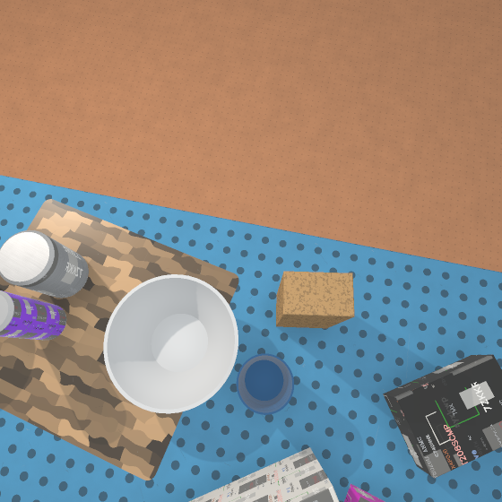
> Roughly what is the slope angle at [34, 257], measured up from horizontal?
0°
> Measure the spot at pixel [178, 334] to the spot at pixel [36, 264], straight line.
211 mm
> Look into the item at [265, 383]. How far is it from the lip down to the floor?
74 mm
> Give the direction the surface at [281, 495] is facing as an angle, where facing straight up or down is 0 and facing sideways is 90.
90°
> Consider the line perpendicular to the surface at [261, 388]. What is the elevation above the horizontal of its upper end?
90°
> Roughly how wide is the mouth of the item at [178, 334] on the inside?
169 mm
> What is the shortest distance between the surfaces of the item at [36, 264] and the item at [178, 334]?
85 mm
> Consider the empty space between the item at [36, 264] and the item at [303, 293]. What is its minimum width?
293 mm
